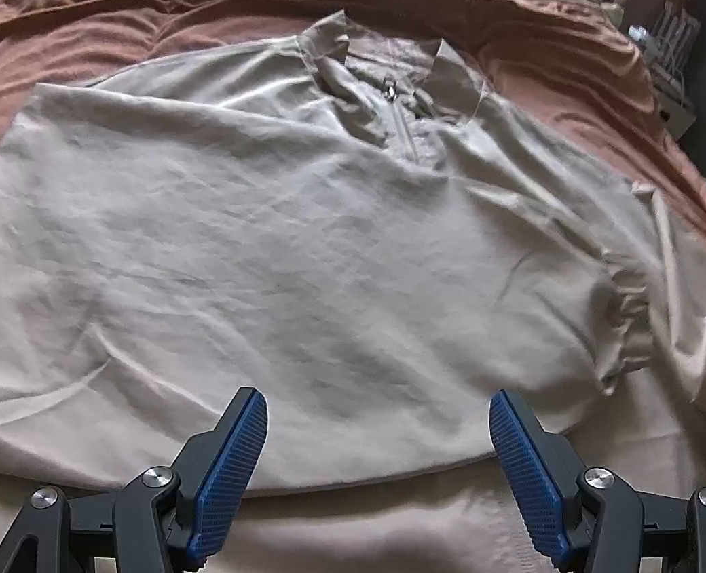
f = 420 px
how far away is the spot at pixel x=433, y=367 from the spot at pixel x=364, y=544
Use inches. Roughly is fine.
Approx. 4 inches

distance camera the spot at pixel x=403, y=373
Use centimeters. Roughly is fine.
Approx. 21 centimeters

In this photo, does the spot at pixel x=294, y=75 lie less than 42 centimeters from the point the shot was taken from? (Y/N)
Y

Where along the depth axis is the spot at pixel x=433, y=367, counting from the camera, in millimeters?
Approx. 215 millimeters

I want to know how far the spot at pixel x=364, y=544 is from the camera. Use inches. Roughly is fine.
Approx. 6 inches

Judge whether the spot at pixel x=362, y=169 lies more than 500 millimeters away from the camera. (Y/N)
N

